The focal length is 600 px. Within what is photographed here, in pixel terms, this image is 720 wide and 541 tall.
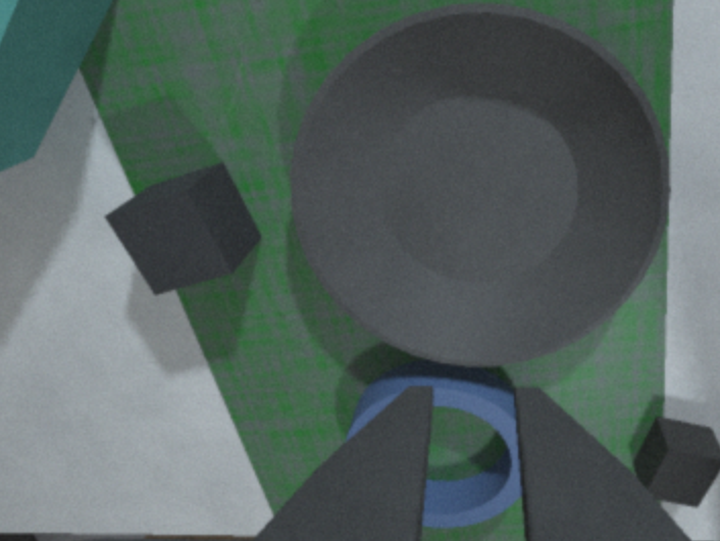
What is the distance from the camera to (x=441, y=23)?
211mm

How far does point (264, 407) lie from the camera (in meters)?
0.337

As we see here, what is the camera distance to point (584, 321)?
0.251m

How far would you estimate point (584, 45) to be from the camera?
7.98 inches

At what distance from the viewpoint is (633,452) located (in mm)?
306

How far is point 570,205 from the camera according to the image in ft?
0.815

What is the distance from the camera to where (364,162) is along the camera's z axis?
255 millimetres

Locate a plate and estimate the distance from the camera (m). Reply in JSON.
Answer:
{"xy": [480, 184], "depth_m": 0.253}

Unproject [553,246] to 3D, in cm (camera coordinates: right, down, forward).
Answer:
(8.7, -1.1, 25.8)

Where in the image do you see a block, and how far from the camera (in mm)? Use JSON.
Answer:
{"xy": [680, 462], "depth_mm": 272}

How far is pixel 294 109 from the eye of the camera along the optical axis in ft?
0.850

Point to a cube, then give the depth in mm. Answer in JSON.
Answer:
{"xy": [186, 229], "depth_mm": 252}

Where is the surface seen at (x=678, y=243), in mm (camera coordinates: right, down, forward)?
(143, -12, 251)
